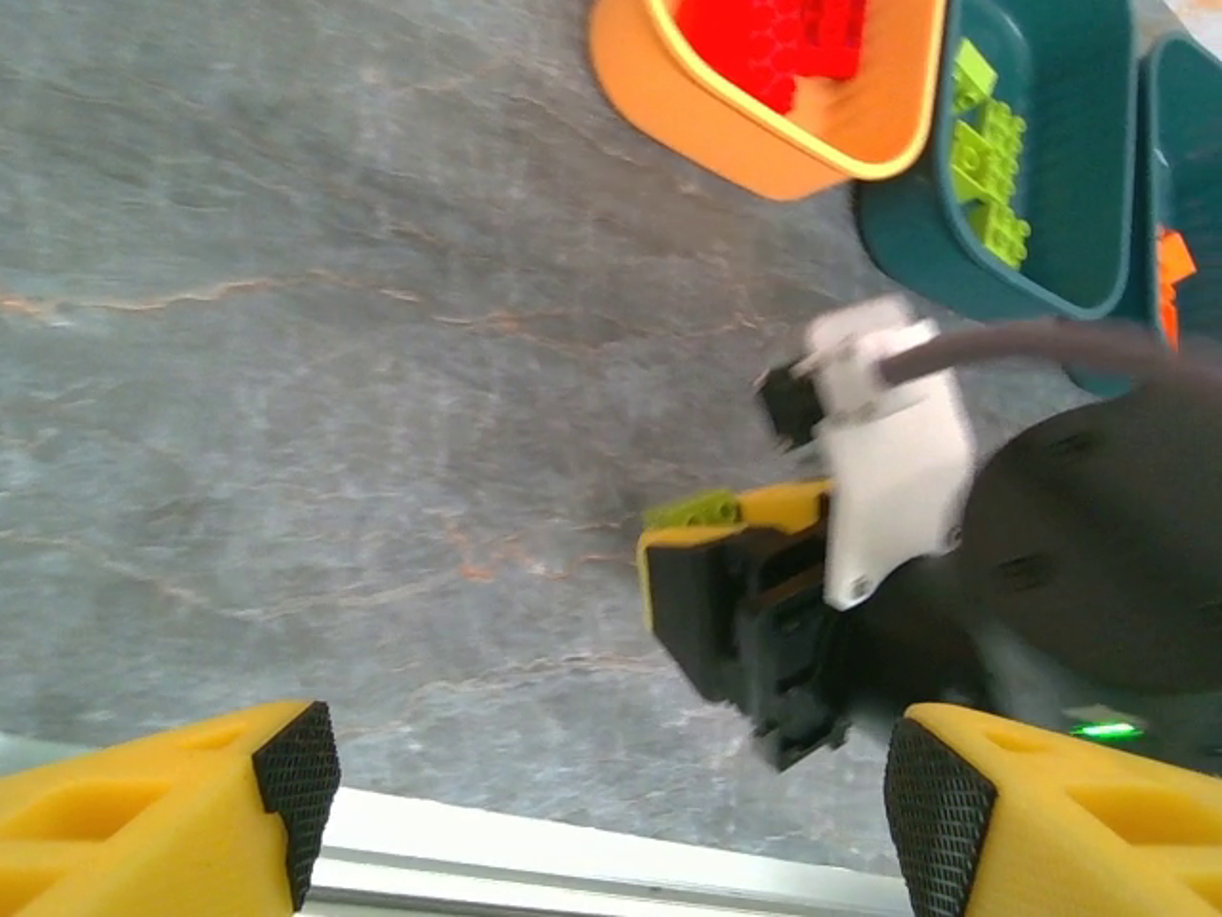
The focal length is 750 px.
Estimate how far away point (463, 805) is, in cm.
28.4
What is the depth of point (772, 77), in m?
0.363
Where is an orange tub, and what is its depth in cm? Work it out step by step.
Position in the image: (863, 125)
Edges: (610, 100), (932, 100)
Size in the image = 932 - 610 = 322 px
True size: about 15.3 cm
Distance from the camera = focal length * true size / size in the image = 750 * 15.3 / 322 = 35.6 cm
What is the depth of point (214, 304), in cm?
25.7
